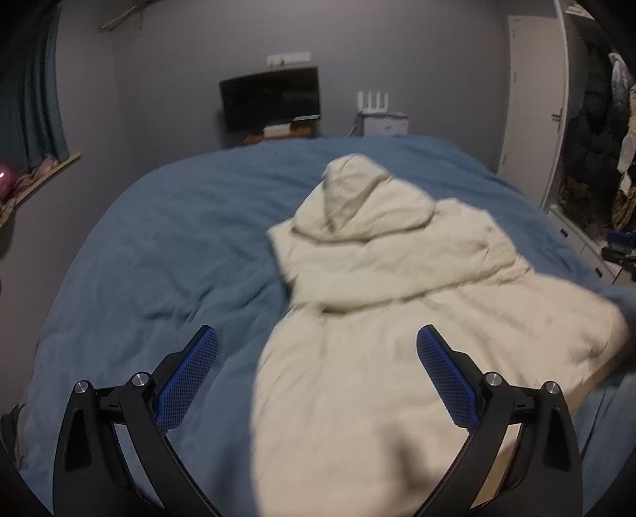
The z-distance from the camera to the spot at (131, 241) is 539 mm.
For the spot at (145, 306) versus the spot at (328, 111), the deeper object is the spot at (328, 111).
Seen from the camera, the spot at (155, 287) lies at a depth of 426 mm.
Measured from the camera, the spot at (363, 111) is 1546 mm away.
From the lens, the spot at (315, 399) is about 160 mm away.
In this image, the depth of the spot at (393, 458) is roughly 115 mm.
